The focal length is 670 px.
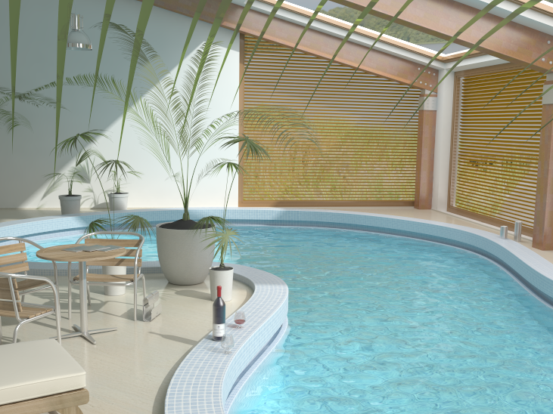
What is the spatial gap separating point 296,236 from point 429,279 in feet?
12.6

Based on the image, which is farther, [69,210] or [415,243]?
[69,210]

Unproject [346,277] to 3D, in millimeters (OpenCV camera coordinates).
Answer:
(953, 968, 9110)

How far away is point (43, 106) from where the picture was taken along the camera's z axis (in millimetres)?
13558

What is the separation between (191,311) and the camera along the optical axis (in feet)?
21.1

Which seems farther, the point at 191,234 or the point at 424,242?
the point at 424,242

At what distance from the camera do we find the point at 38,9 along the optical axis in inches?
525

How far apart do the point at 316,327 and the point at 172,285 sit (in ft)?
5.61

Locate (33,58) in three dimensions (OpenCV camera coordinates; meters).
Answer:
(-4.71, -2.88, 13.42)

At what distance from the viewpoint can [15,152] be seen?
13569mm

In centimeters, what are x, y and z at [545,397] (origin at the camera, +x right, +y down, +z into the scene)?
(208, 148, 505)

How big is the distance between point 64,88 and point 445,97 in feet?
25.7

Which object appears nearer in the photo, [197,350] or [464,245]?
[197,350]

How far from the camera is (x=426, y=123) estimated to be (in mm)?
14618

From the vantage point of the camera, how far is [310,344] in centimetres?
629

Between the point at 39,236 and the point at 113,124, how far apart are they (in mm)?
3098

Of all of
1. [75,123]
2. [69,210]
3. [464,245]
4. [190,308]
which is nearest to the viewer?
[190,308]

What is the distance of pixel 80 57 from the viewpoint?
13566 millimetres

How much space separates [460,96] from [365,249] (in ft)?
16.5

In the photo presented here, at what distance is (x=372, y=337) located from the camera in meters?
6.51

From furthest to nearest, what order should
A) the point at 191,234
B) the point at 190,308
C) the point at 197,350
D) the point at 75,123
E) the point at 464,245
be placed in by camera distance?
the point at 75,123
the point at 464,245
the point at 191,234
the point at 190,308
the point at 197,350

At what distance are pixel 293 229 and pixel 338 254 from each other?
2715 mm

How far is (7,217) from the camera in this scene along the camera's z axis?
1253 cm
